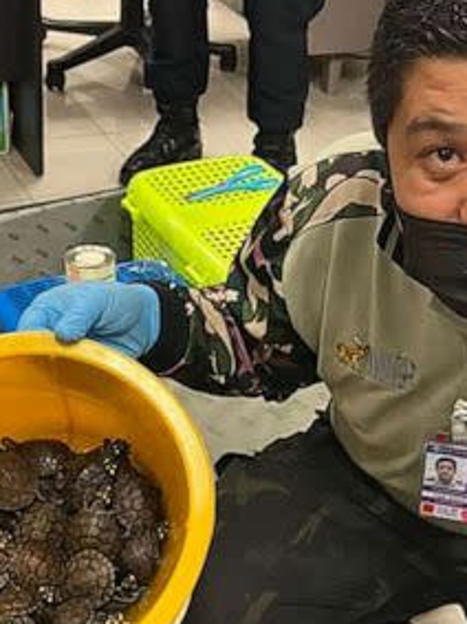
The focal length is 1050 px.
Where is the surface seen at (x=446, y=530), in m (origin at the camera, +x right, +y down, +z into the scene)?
(0.25, 0.25, 1.19)

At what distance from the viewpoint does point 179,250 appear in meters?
1.85

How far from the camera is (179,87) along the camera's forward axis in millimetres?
2544

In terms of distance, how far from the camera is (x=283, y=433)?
70.7 inches

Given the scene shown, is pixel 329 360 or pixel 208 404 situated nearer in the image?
pixel 329 360

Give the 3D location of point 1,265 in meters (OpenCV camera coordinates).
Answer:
(-0.42, -0.08, 1.96)

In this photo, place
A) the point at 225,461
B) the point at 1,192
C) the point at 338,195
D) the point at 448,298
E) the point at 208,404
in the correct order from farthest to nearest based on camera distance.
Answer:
the point at 1,192, the point at 208,404, the point at 225,461, the point at 338,195, the point at 448,298

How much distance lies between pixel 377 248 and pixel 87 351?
0.32m

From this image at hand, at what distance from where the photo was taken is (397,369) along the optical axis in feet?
3.71

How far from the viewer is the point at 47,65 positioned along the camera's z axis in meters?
3.11

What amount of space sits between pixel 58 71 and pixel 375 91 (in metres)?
2.30

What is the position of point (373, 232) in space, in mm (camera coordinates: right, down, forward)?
(147, -83, 1098)

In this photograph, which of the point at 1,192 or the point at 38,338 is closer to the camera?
the point at 38,338

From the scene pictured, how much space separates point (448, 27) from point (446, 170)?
12cm

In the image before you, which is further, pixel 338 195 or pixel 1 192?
pixel 1 192

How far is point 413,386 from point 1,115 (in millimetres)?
1837

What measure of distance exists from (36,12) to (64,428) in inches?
61.0

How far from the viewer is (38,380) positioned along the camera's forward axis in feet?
3.62

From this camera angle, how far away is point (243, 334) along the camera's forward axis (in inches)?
48.3

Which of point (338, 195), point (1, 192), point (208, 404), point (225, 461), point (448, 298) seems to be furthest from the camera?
point (1, 192)

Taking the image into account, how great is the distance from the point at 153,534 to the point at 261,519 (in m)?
0.19

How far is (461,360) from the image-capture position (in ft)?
3.53

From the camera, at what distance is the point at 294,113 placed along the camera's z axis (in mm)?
2507
